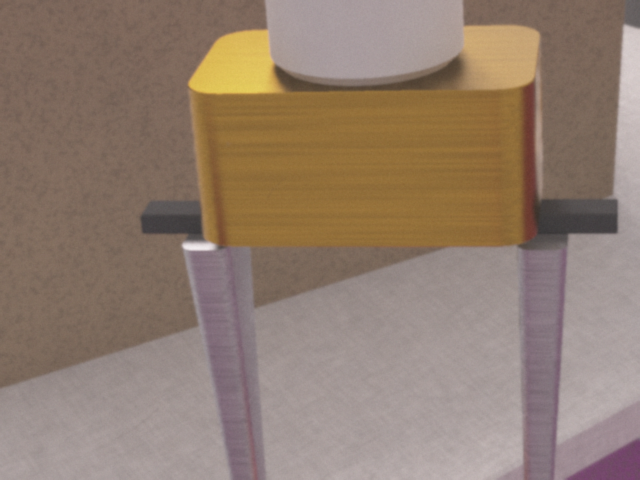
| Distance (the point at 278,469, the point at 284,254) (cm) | 13.5 |
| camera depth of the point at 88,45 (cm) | 80.7 |
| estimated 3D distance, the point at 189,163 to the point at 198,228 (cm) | 37.6 |
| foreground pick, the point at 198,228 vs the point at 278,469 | point at 198,228 |
